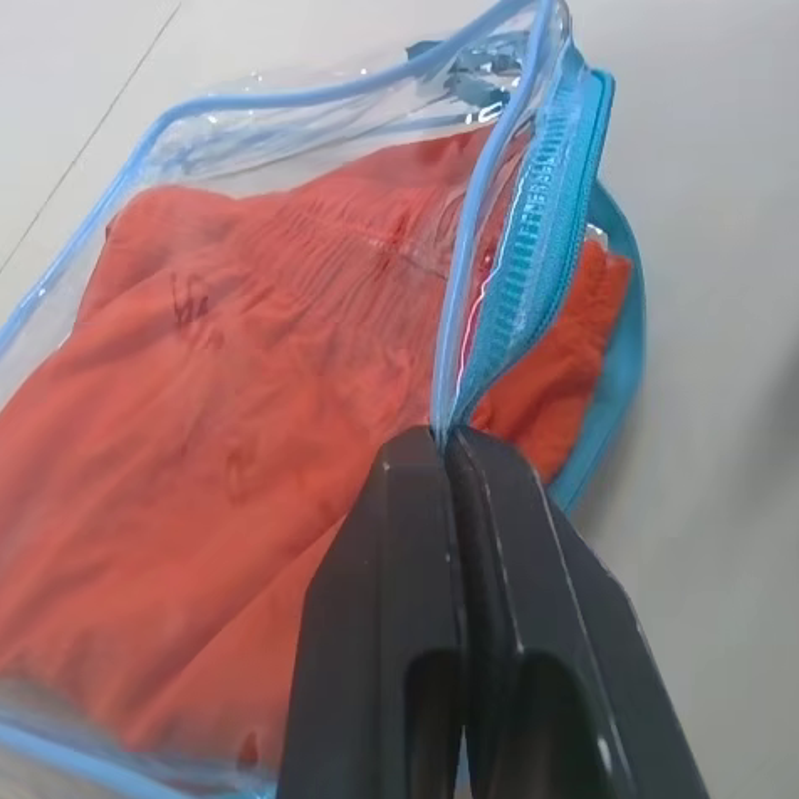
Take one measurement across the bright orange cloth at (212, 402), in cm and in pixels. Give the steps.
Actual size: about 16.0 cm
Edge pixels: (81, 707), (307, 183)
Apparent size = sqrt((307 - 81)^2 + (707 - 183)^2) = 571 px
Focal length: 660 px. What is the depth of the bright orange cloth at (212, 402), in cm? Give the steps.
Distance from the camera = focal length * actual size / apparent size = 660 * 16.0 / 571 = 18.5 cm
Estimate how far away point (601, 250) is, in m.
0.183
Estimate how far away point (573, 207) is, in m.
0.110
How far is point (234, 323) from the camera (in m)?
0.195
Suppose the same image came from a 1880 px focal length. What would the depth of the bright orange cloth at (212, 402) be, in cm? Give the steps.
Distance from the camera = focal length * actual size / apparent size = 1880 * 16.0 / 571 = 52.7 cm
